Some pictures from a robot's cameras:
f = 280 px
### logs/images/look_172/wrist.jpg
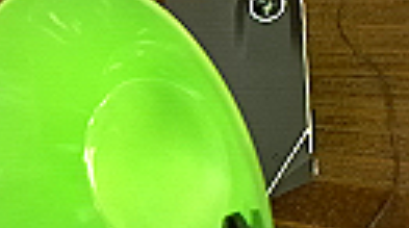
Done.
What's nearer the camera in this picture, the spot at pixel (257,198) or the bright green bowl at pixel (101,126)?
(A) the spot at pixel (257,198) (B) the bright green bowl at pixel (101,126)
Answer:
(A) the spot at pixel (257,198)
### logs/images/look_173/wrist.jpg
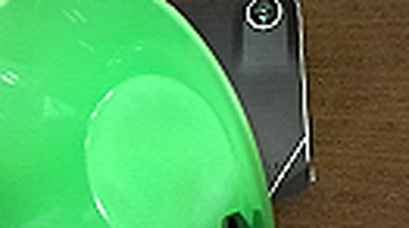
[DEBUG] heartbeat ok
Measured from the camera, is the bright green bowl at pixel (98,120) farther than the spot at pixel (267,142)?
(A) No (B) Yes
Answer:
(A) No
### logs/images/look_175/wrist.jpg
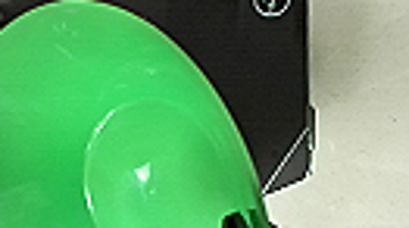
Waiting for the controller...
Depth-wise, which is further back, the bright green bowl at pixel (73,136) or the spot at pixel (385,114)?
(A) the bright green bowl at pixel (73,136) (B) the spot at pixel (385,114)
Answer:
(B) the spot at pixel (385,114)
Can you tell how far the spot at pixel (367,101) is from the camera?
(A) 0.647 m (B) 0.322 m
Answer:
(A) 0.647 m
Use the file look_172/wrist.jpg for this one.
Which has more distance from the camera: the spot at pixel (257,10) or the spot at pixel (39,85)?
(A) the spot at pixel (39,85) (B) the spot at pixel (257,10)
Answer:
(B) the spot at pixel (257,10)
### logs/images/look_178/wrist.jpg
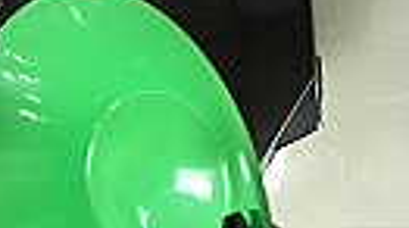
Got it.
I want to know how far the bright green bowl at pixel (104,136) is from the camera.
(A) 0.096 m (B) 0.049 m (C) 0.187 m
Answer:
(C) 0.187 m
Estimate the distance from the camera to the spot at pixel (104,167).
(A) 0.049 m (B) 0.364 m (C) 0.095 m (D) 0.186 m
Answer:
(D) 0.186 m
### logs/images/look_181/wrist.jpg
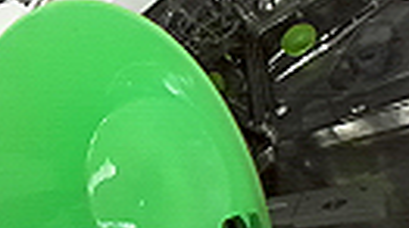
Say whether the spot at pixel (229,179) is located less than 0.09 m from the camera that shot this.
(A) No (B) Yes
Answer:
(A) No
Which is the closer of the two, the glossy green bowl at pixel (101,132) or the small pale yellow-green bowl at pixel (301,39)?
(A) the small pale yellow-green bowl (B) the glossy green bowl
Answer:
(B) the glossy green bowl
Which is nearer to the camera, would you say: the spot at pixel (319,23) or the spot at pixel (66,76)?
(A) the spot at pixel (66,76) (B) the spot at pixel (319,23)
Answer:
(A) the spot at pixel (66,76)
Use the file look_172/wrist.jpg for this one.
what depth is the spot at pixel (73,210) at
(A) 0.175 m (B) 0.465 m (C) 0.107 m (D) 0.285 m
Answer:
(A) 0.175 m
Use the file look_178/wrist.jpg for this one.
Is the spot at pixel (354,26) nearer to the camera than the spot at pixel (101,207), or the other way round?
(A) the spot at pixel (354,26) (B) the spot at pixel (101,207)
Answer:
(B) the spot at pixel (101,207)
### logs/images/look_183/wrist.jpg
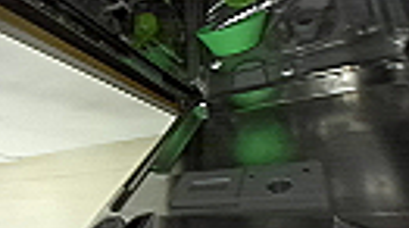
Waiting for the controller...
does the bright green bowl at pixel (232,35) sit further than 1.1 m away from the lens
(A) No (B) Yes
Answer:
(A) No
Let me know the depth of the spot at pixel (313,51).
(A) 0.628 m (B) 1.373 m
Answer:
(A) 0.628 m
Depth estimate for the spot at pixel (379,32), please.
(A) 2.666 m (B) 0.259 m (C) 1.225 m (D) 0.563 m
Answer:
(D) 0.563 m
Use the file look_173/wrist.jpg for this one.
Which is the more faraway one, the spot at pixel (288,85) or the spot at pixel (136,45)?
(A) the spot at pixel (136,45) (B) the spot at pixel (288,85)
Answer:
(B) the spot at pixel (288,85)
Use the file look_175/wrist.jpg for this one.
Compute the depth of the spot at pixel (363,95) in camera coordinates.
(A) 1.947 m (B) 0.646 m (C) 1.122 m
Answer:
(B) 0.646 m
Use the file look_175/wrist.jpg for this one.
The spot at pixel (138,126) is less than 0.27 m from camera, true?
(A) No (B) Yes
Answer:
(B) Yes
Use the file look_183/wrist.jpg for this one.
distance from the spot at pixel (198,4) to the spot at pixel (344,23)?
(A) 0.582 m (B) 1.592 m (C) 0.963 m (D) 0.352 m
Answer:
(D) 0.352 m
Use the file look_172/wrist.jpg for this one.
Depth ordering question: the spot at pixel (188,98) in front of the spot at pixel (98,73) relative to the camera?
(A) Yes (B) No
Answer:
(A) Yes
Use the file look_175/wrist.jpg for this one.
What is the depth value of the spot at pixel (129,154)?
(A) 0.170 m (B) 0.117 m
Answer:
(A) 0.170 m
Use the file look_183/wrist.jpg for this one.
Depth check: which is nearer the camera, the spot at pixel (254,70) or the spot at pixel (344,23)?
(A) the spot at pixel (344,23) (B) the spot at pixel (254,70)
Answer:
(A) the spot at pixel (344,23)
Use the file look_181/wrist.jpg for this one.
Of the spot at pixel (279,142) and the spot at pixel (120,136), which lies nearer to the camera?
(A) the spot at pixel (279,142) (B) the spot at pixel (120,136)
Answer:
(B) the spot at pixel (120,136)
